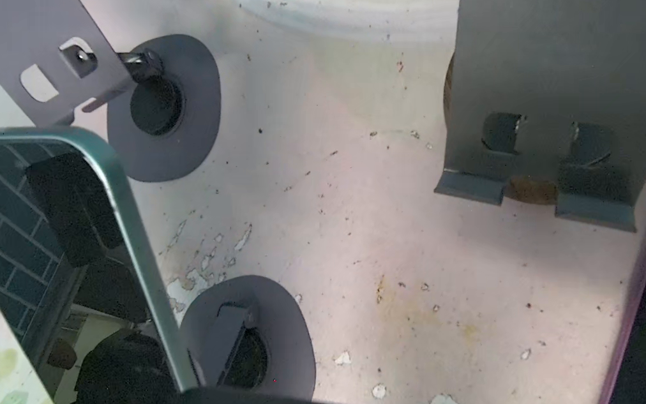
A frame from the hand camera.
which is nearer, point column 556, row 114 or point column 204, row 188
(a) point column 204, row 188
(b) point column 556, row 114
b
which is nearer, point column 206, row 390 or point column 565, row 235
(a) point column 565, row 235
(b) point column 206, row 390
b
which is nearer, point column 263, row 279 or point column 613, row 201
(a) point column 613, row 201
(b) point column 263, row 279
a
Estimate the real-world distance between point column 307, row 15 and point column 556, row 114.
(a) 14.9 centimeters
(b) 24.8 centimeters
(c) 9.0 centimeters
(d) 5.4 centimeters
a
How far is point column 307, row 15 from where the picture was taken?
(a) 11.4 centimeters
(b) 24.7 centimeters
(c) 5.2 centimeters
b
